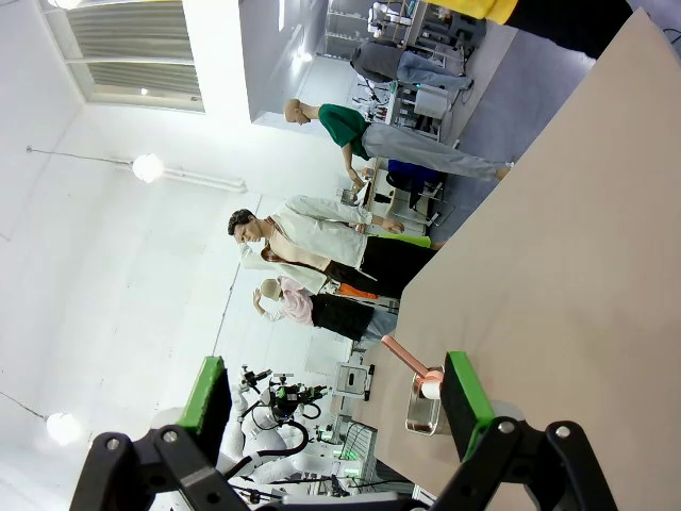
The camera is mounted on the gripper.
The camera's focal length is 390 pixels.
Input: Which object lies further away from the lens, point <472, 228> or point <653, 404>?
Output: Point <472, 228>
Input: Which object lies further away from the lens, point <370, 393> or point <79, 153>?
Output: Point <79, 153>
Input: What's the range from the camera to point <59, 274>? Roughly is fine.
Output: 3.4 meters
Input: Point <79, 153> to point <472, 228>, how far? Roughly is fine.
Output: 4.2 meters
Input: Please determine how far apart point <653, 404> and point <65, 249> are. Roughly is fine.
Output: 4.6 meters
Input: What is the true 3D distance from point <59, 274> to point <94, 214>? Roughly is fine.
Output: 0.8 meters
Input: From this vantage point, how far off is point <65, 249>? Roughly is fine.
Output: 3.4 meters
